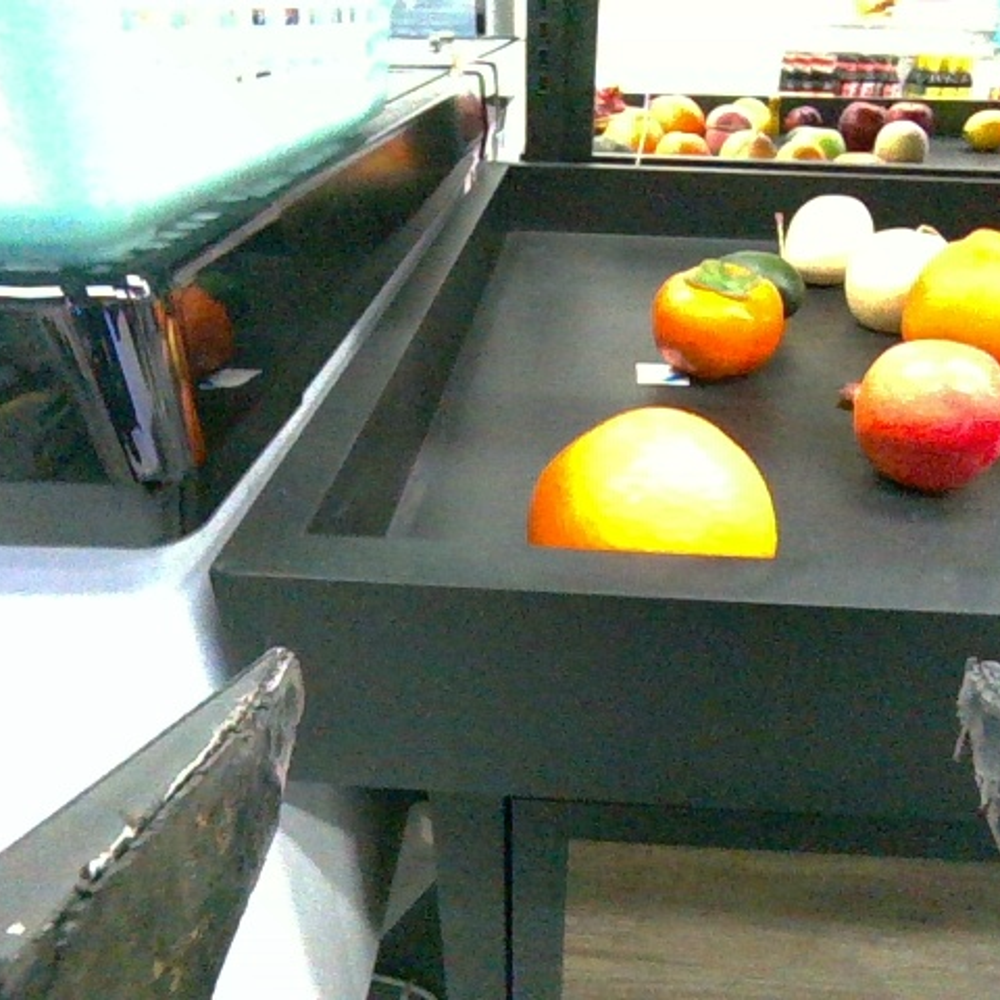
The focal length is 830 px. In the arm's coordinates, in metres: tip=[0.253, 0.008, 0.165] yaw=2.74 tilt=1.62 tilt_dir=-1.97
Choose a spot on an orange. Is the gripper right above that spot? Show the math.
Orange: at (655, 480)
Spot straight below the gripper: below the image
Gap right in the image ~ 0.027 m
Gap up in the image ~ 0.175 m
Image right, in the arm's axes = (cos(yaw), sin(yaw)) = (cos(2.74), sin(2.74)) = (-0.920, 0.391)
Image up, in the arm's axes = (-sin(yaw), cos(yaw)) = (-0.391, -0.920)
Move = gap right * image right + gap up * image up = 0.027 * (-0.920, 0.391) + 0.175 * (-0.391, -0.920) = (-0.093, -0.150) m
Target = tip + move = (0.253, 0.008) + (-0.093, -0.150) = (0.160, -0.142) m
Distance to move = sqrt((-0.093)**2 + (-0.150)**2) = 0.176 m
Lined up (within 0.02 m)? 0.176 >= 0.02, so no
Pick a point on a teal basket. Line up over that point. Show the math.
Teal basket: at (90, 130)
Spot straight below the gripper: below the image
Gap right in the image ~ -0.123 m
Gap up in the image ~ 0.140 m
Image right, in the arm's axes = (cos(yaw), sin(yaw)) = (cos(2.74), sin(2.74)) = (-0.920, 0.391)
Image up, in the arm's axes = (-sin(yaw), cos(yaw)) = (-0.391, -0.920)
Move = gap right * image right + gap up * image up = -0.123 * (-0.920, 0.391) + 0.140 * (-0.391, -0.920) = (0.058, -0.177) m
Target = tip + move = (0.253, 0.008) + (0.058, -0.177) = (0.311, -0.169) m
Distance to move = sqrt(0.058**2 + (-0.177)**2) = 0.186 m
Lined up to begin with (within 0.02 m)? 0.186 >= 0.02, so no
